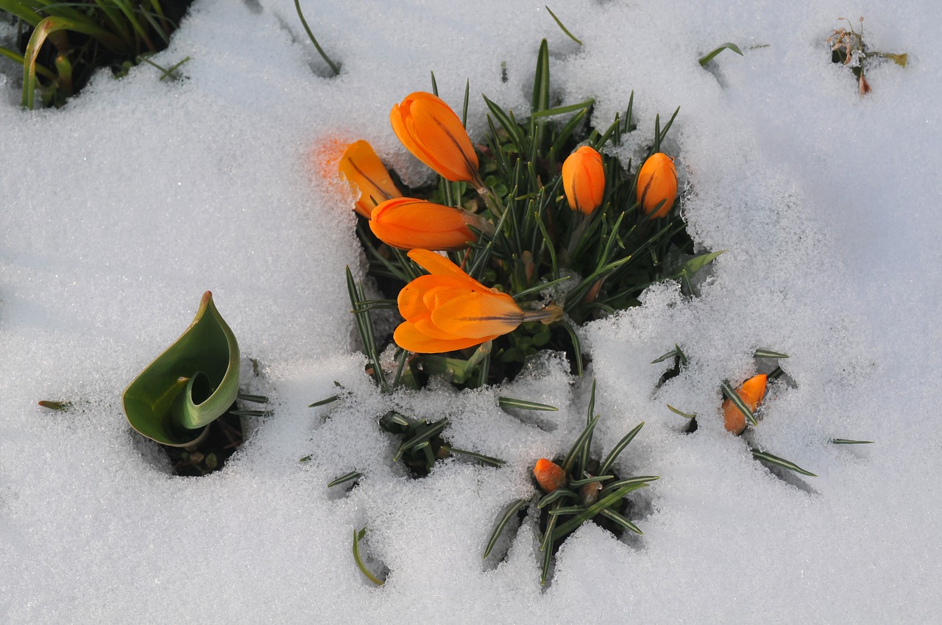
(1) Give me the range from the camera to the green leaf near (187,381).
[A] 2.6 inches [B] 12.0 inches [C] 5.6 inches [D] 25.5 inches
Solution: B
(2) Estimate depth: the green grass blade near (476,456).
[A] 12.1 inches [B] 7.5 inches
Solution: A
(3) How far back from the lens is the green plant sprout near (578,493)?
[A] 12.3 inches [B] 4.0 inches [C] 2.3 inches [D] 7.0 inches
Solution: A
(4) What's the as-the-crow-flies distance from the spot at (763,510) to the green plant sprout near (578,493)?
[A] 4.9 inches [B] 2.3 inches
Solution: B
